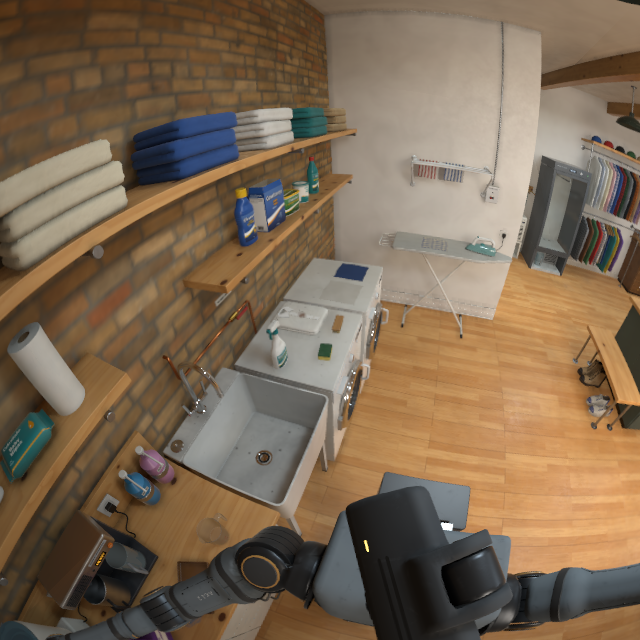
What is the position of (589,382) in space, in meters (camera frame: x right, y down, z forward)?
(2.679, 0.621, 2.078)

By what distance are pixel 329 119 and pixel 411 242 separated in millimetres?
1280

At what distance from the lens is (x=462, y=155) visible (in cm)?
212.4

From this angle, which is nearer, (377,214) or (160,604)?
(160,604)

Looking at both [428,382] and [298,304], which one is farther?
[428,382]

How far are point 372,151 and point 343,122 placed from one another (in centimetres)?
56.0

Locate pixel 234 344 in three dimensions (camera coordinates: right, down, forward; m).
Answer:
(-0.479, 0.137, 1.628)

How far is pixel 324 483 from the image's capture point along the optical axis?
1798mm

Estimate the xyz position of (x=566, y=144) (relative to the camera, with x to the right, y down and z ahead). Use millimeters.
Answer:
(3772, -2686, 2907)

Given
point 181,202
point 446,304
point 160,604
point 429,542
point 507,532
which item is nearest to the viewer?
point 429,542

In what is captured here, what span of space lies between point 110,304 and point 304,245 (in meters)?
1.73

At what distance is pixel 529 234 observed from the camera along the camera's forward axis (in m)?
3.89

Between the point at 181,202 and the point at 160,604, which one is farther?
the point at 181,202

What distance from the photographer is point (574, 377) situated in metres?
2.22

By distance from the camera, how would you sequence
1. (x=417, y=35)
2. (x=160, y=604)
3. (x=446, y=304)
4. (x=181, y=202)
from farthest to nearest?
1. (x=446, y=304)
2. (x=417, y=35)
3. (x=181, y=202)
4. (x=160, y=604)

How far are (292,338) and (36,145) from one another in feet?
4.88

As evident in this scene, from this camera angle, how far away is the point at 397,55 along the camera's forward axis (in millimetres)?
1743

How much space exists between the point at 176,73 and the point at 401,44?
2.02 m

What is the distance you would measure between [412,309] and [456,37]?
9.111 feet

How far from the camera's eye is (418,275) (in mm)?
3024

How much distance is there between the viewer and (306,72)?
168.5cm

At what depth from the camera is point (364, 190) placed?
8.721ft

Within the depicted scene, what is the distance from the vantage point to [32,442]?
1.432 feet
